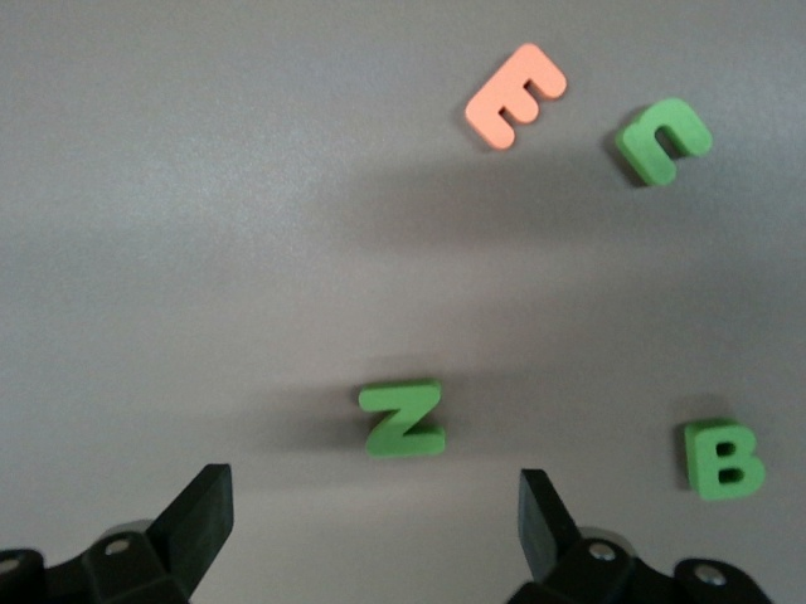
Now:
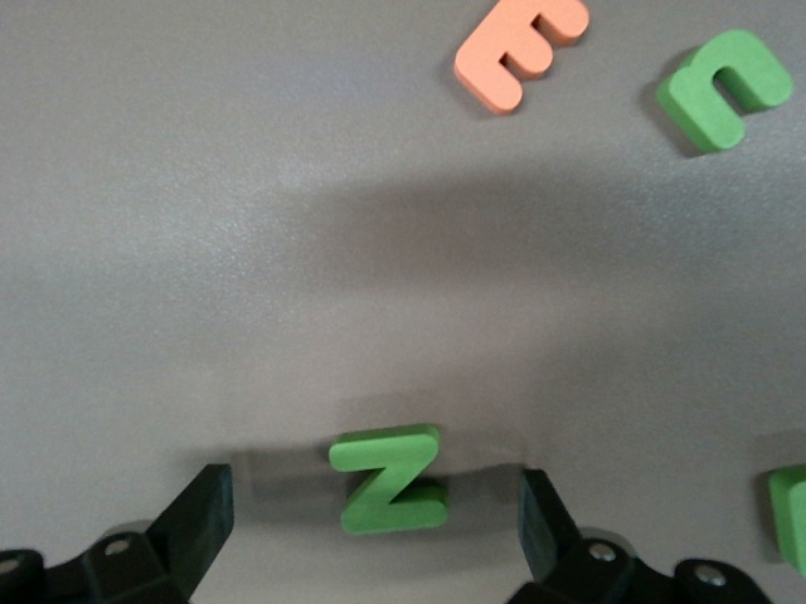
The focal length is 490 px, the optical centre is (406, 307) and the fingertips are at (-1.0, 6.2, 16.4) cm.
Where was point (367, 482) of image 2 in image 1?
[386, 419]
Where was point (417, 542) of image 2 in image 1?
[422, 466]
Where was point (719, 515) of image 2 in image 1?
[647, 455]
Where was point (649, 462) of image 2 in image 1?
[597, 414]
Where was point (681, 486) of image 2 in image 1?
[620, 433]
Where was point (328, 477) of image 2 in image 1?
[354, 410]
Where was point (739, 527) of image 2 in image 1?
[661, 465]
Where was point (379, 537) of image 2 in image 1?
[394, 460]
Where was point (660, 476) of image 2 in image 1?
[604, 425]
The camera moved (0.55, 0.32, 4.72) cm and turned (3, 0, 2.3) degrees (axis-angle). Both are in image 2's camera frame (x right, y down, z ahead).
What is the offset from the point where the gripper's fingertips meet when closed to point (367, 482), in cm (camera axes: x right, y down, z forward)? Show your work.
Match in image 1: (386, 419)
Lens distortion: small
With the camera's turn undone = (386, 419) rotated by (-3, 0, -2.3) degrees = (391, 447)
Shift in y = 447 - 482 = -35 px
Pixels from centre = 447 - 307 = 140 px
Depth = (focal length * move down - pixels from centre * move ahead) / shift = (490 * 0.32 - 140 * 4.72) / (-35) = (156.8 - 660.8) / (-35) = -504 / (-35) = 14.4 cm
Right of the camera = (x - centre x) * depth / focal length = (367 - 406) * 14.4 / 490 = -1.1 cm
Down from the camera = (y - centre y) * depth / focal length = (482 - 307) * 14.4 / 490 = 5.1 cm
Offset = (right, down, depth) - fingertips = (-1.1, 5.1, 14.4) - (-1.0, 6.2, 16.4) = (-0.1, -1.1, -2.0) cm
Between the fingers? maybe
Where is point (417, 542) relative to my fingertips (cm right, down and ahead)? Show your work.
Match in image 1: (422, 466)
Lens distortion: small
With the camera's turn undone = (422, 466) rotated by (-3, 0, -2.3) degrees = (429, 494)
Shift in y = 494 - 542 = -48 px
Pixels from centre = 494 - 307 = 187 px
Depth = (focal length * move down - pixels from centre * move ahead) / shift = (490 * 0.32 - 187 * 4.72) / (-48) = (156.8 - 882.64) / (-48) = -725.84 / (-48) = 15.1 cm
Right of the camera = (x - centre x) * depth / focal length = (417 - 406) * 15.1 / 490 = 0.3 cm
Down from the camera = (y - centre y) * depth / focal length = (542 - 307) * 15.1 / 490 = 7.2 cm
Offset = (right, down, depth) - fingertips = (0.3, 7.2, 15.1) - (-1.0, 6.2, 16.4) = (1.3, 1.0, -1.3) cm
Between the fingers? maybe
